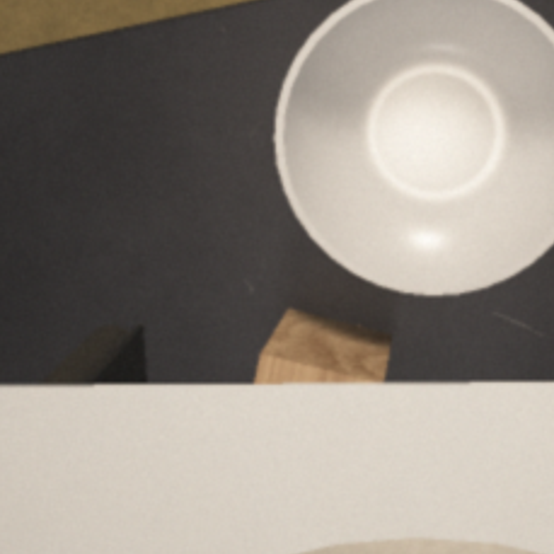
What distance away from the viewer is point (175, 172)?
30.3 centimetres

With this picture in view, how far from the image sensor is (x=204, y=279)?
0.314m

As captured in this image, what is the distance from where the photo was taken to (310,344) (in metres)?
0.281

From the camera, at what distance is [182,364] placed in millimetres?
328

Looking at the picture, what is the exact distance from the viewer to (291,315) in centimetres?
30.3
